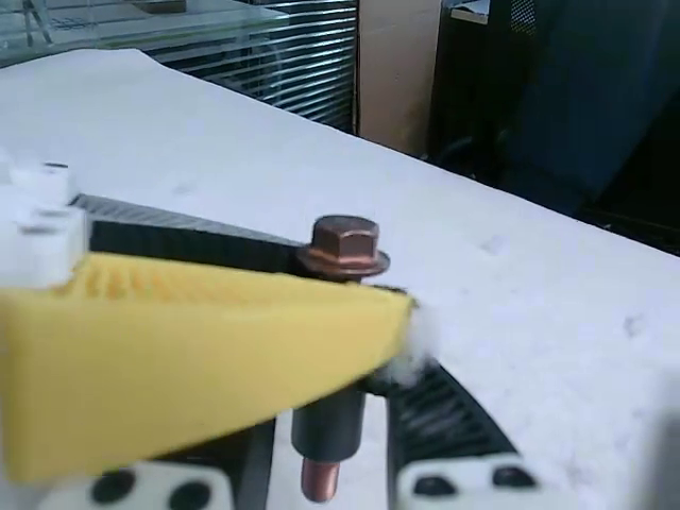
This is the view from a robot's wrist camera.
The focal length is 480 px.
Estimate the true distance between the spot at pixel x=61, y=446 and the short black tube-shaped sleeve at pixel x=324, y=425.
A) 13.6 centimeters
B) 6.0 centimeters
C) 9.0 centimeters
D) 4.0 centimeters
B)

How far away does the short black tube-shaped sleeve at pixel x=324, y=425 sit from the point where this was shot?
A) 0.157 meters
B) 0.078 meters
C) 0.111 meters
C)

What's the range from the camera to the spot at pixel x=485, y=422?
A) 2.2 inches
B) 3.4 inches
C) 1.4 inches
B)

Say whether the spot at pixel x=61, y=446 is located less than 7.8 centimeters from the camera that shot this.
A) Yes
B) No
A)

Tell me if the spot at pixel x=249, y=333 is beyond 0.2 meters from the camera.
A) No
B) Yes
A)

